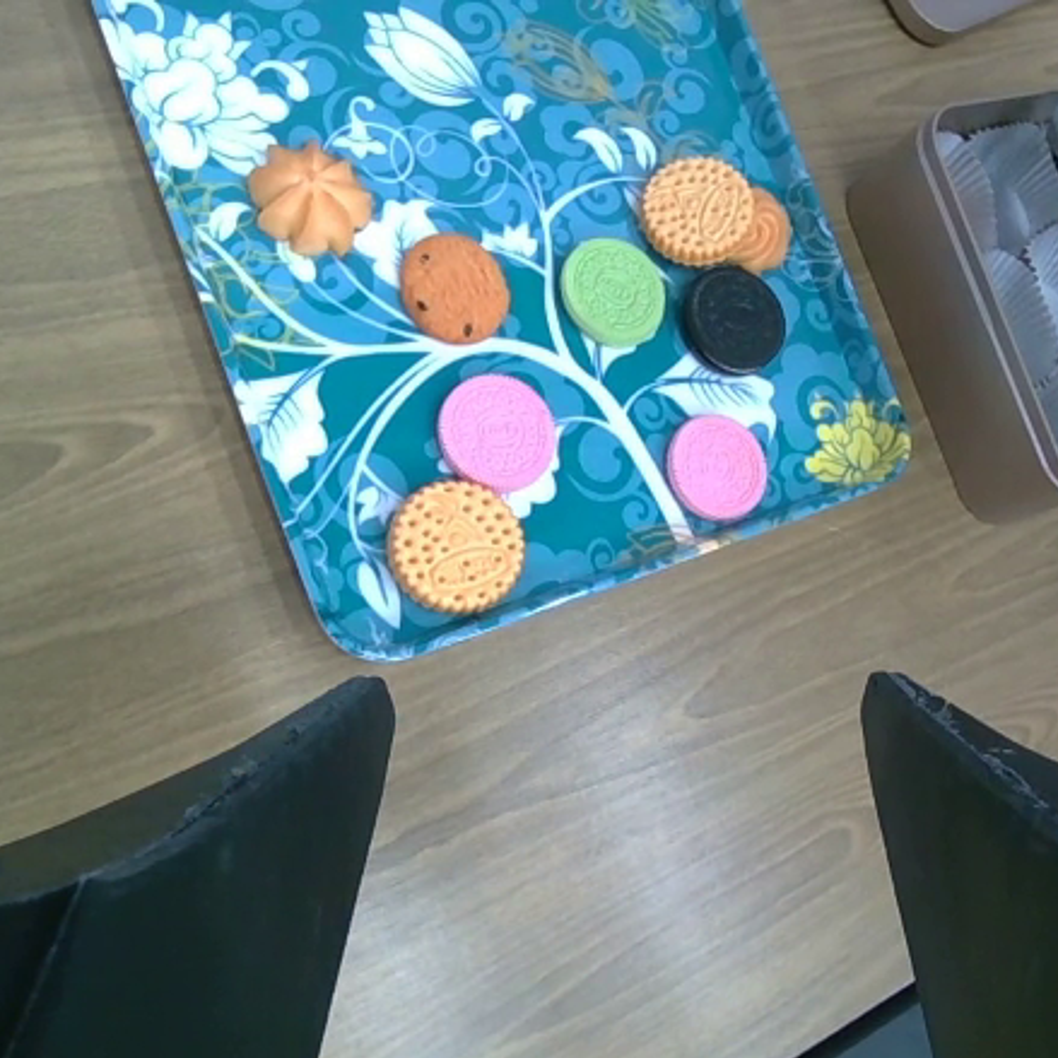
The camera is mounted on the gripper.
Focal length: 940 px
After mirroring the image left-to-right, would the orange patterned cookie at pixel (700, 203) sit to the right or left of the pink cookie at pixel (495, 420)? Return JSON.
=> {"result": "left"}
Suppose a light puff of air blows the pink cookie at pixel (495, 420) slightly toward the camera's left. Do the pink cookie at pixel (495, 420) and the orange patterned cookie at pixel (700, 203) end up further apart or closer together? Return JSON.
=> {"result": "further apart"}
